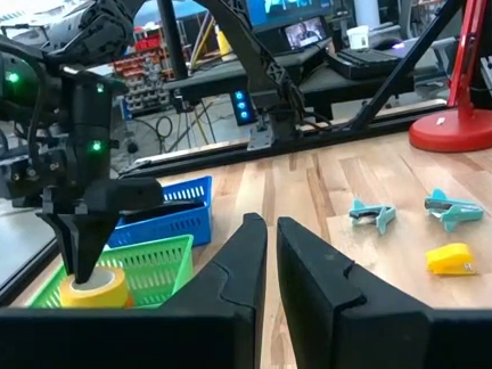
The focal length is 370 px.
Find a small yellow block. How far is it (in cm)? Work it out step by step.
Pixel: (450, 260)
Edges: (450, 244), (450, 275)
Size in pixels = 275 - 244 = 31 px
Real size ≈ 2.8 cm
Depth = focal length × real size / size in pixels = 370 × 2.8 / 31 = 33.4 cm
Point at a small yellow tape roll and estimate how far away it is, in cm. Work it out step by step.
Pixel: (103, 293)
Edges: (60, 287), (126, 287)
Size in pixels = 126 - 60 = 66 px
Real size ≈ 6.3 cm
Depth = focal length × real size / size in pixels = 370 × 6.3 / 66 = 35.3 cm
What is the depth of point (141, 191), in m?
0.339
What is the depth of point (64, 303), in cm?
34.7
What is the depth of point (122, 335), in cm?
3.6
